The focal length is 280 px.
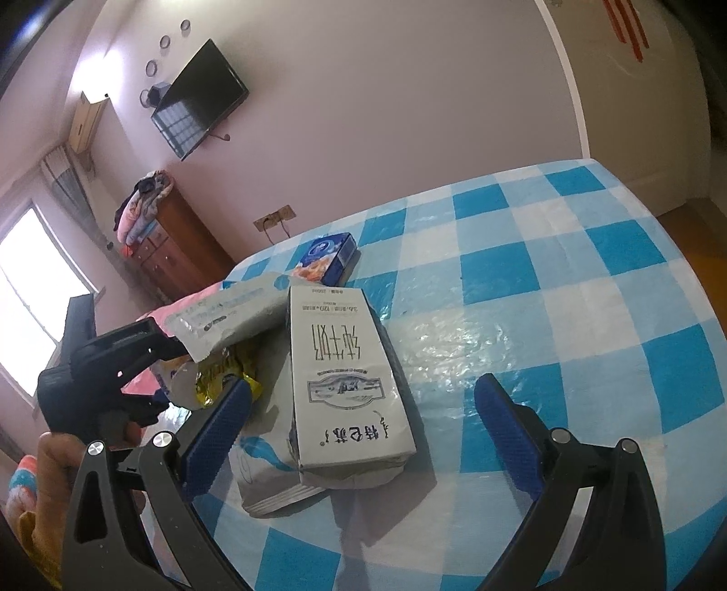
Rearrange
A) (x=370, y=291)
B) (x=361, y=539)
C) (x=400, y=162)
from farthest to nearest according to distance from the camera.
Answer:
1. (x=400, y=162)
2. (x=370, y=291)
3. (x=361, y=539)

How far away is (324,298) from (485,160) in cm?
122.2

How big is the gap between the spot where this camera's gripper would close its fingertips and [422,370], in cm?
5.1

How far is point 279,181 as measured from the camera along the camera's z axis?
4.687ft

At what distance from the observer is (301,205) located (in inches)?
60.19

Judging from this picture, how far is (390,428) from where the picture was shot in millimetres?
117

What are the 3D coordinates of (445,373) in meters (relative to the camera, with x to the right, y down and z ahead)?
(0.047, 0.043, 0.158)

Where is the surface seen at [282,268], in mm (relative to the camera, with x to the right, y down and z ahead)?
(-113, -45, 368)

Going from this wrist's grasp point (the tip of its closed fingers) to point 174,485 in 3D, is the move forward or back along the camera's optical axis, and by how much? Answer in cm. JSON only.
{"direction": "back", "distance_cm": 8.3}

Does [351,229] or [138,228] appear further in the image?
[138,228]

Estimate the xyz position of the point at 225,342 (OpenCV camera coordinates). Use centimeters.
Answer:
(-9.4, 2.7, 16.9)

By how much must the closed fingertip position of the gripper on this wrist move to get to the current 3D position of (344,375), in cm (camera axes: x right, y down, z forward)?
(-1.2, 0.0, 0.6)

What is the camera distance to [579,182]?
0.669 ft

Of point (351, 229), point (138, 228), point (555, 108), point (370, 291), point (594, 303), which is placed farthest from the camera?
point (138, 228)

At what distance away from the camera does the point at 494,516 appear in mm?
90

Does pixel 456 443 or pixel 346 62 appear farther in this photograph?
pixel 346 62

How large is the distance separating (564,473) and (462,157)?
1.307 meters

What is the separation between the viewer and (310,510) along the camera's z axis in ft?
0.430

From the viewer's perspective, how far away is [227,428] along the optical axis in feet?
0.279

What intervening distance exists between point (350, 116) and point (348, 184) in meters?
0.374

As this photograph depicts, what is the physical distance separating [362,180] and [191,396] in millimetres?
1331

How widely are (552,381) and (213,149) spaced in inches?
72.38

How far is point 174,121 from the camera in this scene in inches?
43.26

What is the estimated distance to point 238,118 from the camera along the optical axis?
1.147m

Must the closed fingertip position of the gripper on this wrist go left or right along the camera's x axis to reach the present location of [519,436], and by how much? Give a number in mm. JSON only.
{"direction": "right", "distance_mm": 47}

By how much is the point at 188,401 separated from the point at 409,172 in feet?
4.262

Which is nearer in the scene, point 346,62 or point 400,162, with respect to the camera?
point 346,62
